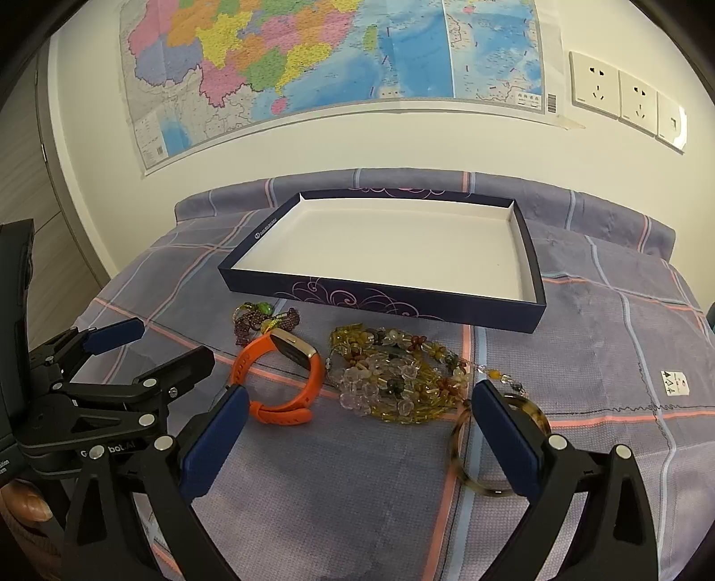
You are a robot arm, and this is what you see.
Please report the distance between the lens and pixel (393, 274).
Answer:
25.2 centimetres
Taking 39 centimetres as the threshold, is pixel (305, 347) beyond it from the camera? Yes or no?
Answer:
no
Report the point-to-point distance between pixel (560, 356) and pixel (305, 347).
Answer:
18.5 centimetres
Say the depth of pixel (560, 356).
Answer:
16.1 centimetres
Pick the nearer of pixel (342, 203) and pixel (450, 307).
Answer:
pixel (450, 307)
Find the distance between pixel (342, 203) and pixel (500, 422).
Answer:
34.3 centimetres
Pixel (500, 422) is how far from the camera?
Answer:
8.1 centimetres
